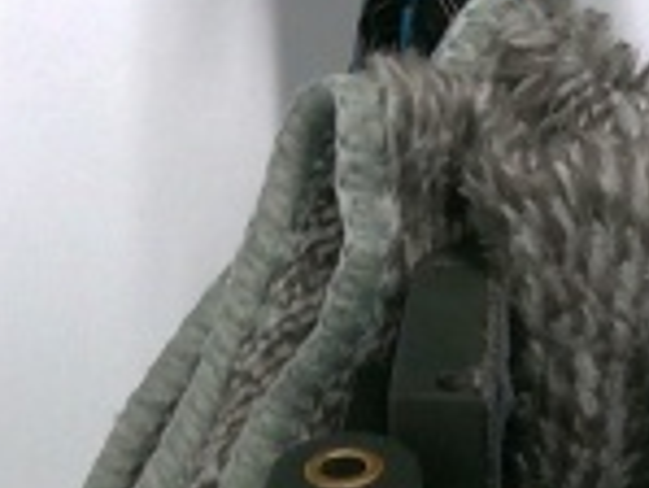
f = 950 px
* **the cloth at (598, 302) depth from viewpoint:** 0.089 m.
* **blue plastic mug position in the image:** No blue plastic mug visible.
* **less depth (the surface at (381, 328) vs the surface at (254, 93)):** The surface at (381, 328).
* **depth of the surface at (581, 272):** 0.090 m.
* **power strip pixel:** Not in view.
